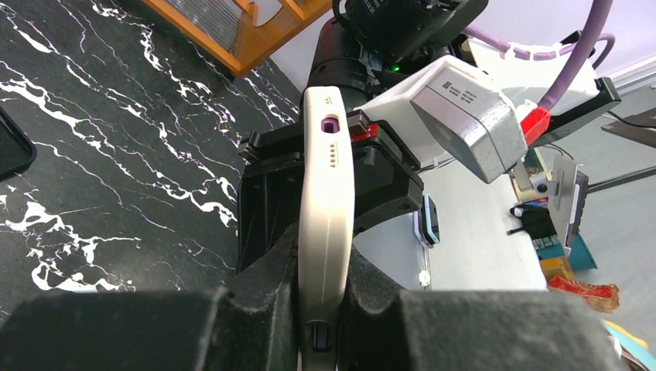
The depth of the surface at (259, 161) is 215 mm.
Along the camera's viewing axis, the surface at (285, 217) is 200 mm out.
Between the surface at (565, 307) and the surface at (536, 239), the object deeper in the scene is the surface at (536, 239).
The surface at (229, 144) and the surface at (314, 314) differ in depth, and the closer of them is the surface at (314, 314).
